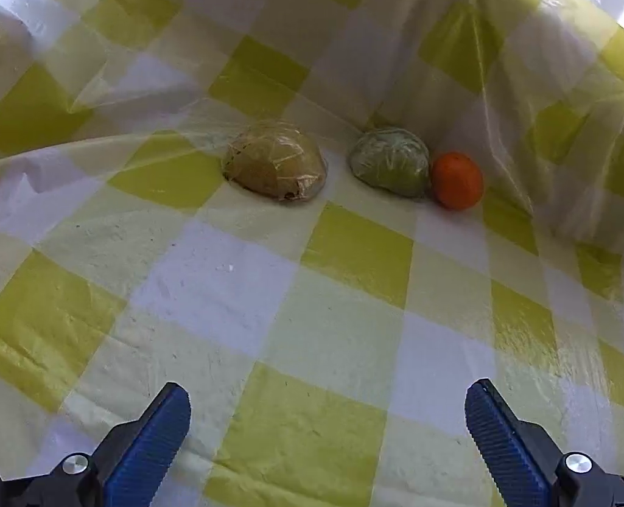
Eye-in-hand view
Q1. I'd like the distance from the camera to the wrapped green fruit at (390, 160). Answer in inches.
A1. 9.2 in

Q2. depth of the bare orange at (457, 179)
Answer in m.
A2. 0.242 m

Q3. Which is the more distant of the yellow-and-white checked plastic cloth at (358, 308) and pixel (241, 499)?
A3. The yellow-and-white checked plastic cloth at (358, 308)

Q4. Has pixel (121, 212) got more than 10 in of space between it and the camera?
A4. No

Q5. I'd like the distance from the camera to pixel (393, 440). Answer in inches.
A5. 5.2 in

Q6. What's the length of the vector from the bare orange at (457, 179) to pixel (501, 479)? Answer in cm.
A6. 20.6 cm

